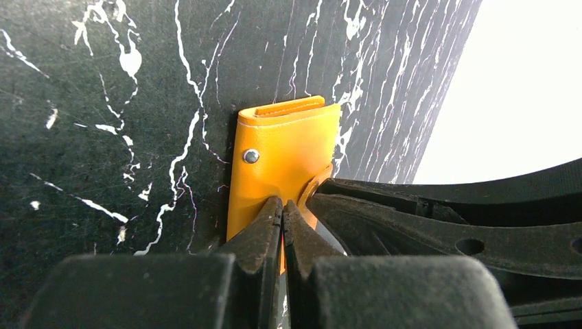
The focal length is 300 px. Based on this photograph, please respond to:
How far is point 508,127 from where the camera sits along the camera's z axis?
58.6cm

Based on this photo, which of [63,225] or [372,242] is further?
[372,242]

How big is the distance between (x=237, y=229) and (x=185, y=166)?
1.73 inches

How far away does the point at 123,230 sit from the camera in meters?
0.095

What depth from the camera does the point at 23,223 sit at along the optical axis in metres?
0.071

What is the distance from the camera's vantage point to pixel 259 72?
121 mm

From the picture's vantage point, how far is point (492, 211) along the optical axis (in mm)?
131

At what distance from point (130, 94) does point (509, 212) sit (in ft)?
0.503

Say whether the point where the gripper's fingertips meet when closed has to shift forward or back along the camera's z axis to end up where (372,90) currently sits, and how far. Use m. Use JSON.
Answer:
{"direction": "forward", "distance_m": 0.090}

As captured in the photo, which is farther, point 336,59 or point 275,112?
point 336,59

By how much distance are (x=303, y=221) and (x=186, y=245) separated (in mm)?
52

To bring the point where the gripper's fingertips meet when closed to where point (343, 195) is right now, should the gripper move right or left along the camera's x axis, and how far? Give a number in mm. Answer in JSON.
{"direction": "right", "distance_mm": 35}

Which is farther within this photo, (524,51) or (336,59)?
(524,51)

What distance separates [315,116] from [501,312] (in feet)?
0.401

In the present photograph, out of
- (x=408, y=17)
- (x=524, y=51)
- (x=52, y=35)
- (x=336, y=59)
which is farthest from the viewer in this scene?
(x=524, y=51)

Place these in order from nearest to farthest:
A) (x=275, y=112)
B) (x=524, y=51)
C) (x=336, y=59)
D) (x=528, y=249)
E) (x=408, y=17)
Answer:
(x=528, y=249), (x=275, y=112), (x=336, y=59), (x=408, y=17), (x=524, y=51)

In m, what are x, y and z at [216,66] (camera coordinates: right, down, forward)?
(-0.024, -0.035, 0.102)

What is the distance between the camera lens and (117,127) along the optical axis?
8.2 centimetres

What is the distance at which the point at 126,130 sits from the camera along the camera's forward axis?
8.4 cm

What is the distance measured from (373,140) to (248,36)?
0.685ft

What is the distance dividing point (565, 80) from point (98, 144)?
0.733 meters

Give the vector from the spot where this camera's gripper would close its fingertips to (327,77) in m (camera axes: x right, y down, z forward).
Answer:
(0.026, -0.069, 0.019)

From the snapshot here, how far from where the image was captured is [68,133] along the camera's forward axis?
0.072 meters

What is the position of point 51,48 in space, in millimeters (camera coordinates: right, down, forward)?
(-51, -26, 64)

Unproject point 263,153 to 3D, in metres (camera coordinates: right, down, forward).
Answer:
(-0.009, -0.006, 0.122)

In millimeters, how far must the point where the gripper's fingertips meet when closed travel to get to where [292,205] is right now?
21

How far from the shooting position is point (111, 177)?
0.086m
